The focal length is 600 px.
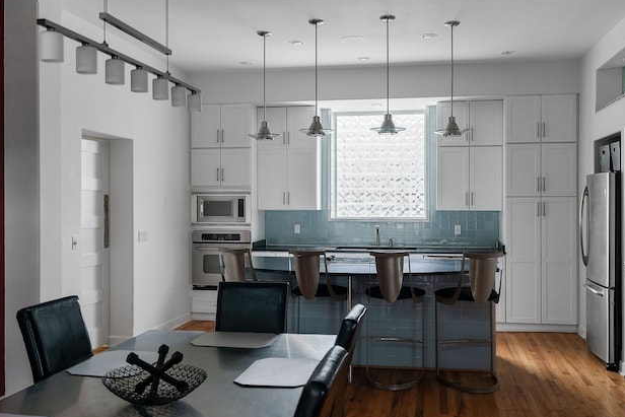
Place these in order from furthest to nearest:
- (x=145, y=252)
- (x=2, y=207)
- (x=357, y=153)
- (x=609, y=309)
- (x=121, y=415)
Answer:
(x=357, y=153) > (x=145, y=252) > (x=609, y=309) > (x=2, y=207) > (x=121, y=415)

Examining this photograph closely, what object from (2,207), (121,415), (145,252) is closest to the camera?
(121,415)

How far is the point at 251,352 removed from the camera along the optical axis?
2655 mm

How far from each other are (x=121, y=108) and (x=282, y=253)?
91.4 inches

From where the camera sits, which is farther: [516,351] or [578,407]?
[516,351]

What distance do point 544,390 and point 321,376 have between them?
3384mm

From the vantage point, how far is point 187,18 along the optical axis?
487 cm

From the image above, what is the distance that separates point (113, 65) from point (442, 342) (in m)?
3.19

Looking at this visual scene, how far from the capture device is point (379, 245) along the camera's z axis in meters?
7.05

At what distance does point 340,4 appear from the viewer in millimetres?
4552

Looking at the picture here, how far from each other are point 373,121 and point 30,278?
4556 millimetres

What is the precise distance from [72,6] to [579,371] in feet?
16.1

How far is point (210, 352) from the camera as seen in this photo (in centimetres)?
266

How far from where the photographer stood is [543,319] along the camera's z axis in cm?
632

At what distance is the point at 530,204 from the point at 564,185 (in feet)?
1.33

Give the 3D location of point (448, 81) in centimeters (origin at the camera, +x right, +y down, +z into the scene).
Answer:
(149, -138, 650)

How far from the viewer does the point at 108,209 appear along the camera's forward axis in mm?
5667

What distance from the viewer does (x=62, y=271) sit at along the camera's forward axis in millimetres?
4564

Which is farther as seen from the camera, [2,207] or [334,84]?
[334,84]

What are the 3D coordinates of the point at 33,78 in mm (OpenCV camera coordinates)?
(-1867, -871, 4002)

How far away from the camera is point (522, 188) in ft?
20.9

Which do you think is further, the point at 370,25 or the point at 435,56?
the point at 435,56

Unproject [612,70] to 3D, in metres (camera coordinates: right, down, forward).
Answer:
(2.83, -1.30, 5.61)
